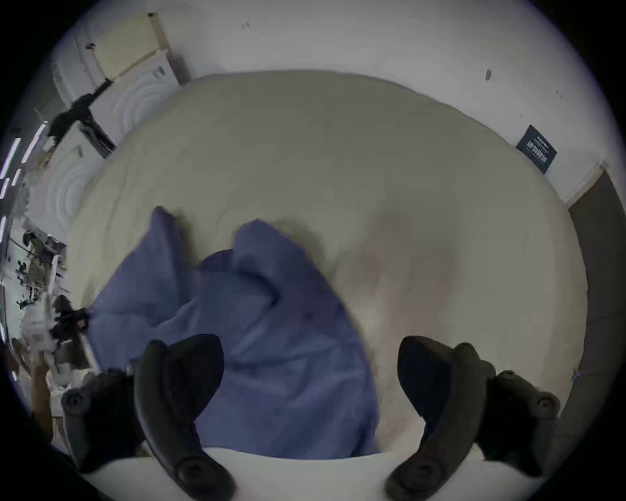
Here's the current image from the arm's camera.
Q: Is point (x=290, y=218) at a shallower depth than point (x=238, y=97)? (Y/N)
A: Y.
Q: What distance separates point (x=367, y=106) from the camera? Round it.
A: 29 cm.
Q: Tell me how far into the scene point (x=338, y=158) sits, measured from the camera. Round it.
A: 24 cm.
Q: camera to point (x=421, y=282) distance pls
Round it.
A: 17 cm.
